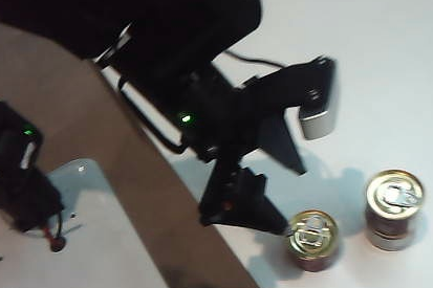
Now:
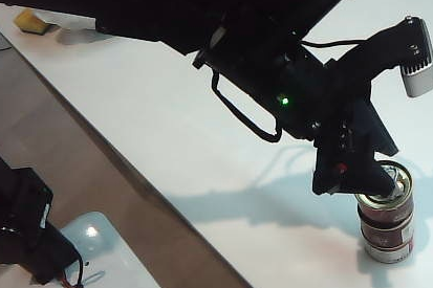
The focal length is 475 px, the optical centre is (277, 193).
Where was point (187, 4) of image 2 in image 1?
moved
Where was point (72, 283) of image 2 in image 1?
[55, 234]
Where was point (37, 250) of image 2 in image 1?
[18, 199]
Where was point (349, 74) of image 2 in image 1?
moved
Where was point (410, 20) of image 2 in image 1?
moved
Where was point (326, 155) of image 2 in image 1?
moved
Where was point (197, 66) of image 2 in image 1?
moved
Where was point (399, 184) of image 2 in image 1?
moved
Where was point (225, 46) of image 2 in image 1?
moved
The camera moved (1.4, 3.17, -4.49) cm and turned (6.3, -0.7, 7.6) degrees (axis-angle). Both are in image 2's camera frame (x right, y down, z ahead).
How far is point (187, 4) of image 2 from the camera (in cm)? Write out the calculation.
Match in image 1: it moved, so can't triangulate
Depth ≈ 32.0 cm
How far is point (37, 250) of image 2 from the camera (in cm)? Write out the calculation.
Match in image 1: (18, 199)
Lens distortion: small
With the camera's turn undone = (18, 199) rotated by (-6.3, 0.7, -7.6) degrees = (29, 285)
Parallax in y = 285 - 250 = 35 px
Pixels from centre = 285 - 193 = 92 px
Depth = (focal length * move down - pixels from centre * move ahead) / parallax = (475 * 3.17 - 92 * (-4.49)) / 35 = (1505.75 - (-413.08)) / 35 = 1918.83 / 35 = 54.8 cm
